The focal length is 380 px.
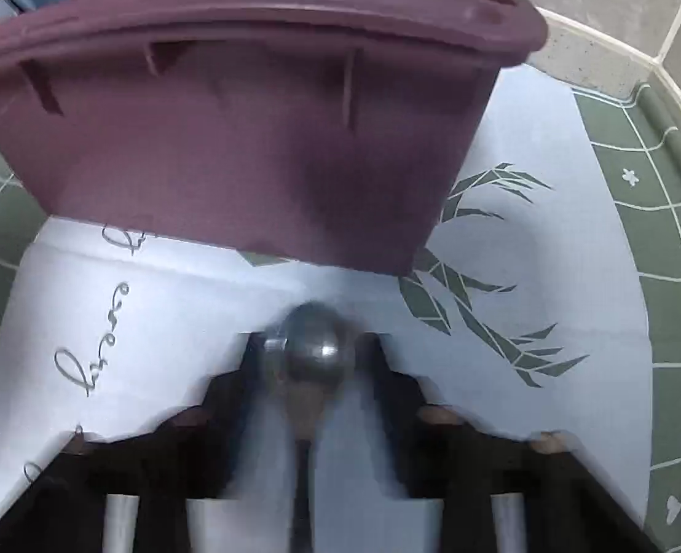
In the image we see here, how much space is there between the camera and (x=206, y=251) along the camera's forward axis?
14.3 centimetres

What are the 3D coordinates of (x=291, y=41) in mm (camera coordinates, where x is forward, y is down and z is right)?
(60, -43, -8)

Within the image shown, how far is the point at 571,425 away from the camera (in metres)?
0.12

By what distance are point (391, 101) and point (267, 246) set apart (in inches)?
3.10

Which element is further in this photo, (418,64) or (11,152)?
(11,152)

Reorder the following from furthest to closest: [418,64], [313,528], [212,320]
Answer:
[212,320]
[313,528]
[418,64]

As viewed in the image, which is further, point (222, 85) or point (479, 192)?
point (479, 192)

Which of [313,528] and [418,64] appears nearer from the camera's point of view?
[418,64]

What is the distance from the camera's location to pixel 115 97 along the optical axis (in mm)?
78

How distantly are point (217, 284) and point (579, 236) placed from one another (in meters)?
0.17

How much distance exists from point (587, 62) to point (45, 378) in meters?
0.37

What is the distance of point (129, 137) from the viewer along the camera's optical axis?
3.65 inches

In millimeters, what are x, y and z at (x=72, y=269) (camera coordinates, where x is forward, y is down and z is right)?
(135, -1, -117)

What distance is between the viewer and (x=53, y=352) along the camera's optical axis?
4.67 inches

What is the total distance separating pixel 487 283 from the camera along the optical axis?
14.5cm

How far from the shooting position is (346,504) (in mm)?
107

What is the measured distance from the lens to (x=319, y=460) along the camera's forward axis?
0.11 meters

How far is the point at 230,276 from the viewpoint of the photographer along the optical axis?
0.14 m

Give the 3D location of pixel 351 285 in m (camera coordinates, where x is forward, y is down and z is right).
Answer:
(0.141, 0.003, 0.004)

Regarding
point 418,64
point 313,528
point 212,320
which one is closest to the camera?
point 418,64

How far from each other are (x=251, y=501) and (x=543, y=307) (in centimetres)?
13.2

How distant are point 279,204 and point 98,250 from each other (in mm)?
91
